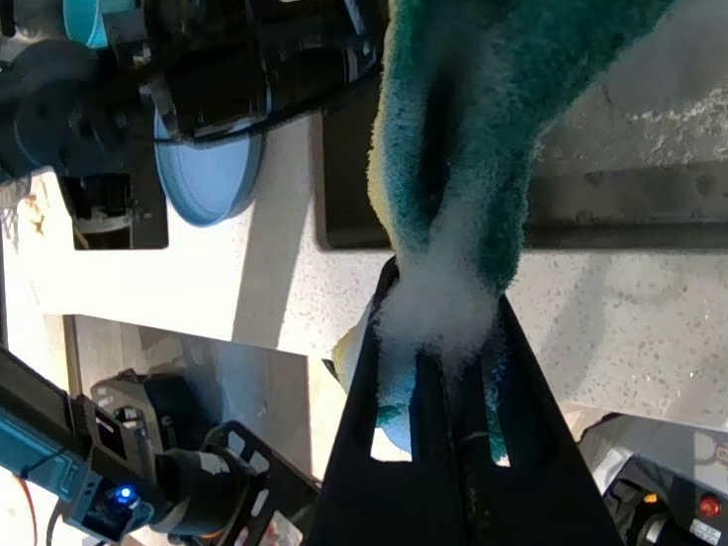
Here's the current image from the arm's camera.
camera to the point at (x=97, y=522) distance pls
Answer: Looks like 0.573 meters.
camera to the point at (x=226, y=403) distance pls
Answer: Looks like 2.378 meters.
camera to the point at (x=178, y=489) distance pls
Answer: Looks like 0.640 meters.
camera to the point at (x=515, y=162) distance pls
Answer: Looks like 0.099 meters.
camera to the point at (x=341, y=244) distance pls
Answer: Looks like 0.601 meters.
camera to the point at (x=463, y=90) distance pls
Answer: Looks like 0.097 meters.
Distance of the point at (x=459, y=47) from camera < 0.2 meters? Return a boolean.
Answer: true
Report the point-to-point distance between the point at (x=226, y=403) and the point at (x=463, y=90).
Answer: My estimate is 2.395 meters.
